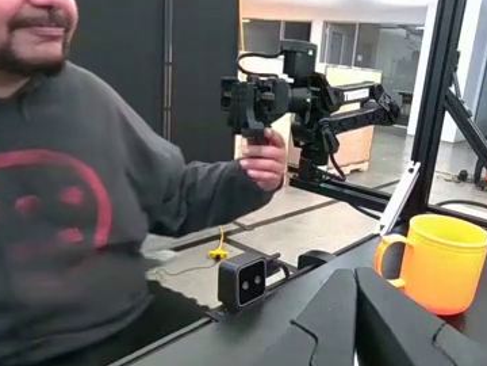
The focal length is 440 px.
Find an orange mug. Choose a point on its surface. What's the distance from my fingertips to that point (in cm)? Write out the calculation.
Where the fingertips would meet: pixel (352, 286), depth ≈ 10.9 cm
Orange mug: pixel (443, 259), depth ≈ 44.3 cm
Forward = object depth - fingertip depth = 44.3 - 10.9 = 33.4 cm
Right of the fingertips ≈ 12.5 cm
Down from the fingertips ≈ 3.0 cm
Total distance = √(forward² + right² + down²) = √(33.4² + 12.5² + 3.0²) = 35.8 cm
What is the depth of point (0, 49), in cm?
44.0
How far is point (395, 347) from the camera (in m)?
0.068
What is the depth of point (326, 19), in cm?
482.9
